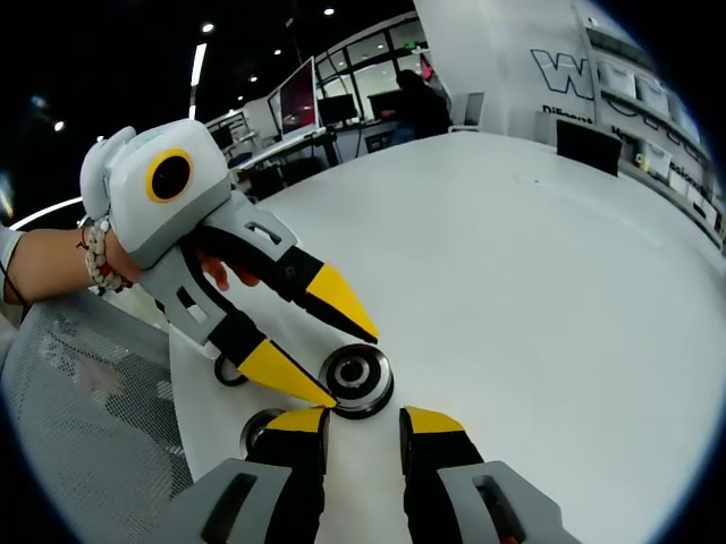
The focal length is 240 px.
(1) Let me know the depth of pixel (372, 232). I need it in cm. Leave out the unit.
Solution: 27
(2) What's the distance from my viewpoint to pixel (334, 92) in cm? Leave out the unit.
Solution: 314
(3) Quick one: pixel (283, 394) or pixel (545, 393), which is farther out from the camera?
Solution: pixel (283, 394)
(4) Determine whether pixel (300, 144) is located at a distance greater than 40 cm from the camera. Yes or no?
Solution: yes
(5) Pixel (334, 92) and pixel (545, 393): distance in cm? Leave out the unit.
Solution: 470
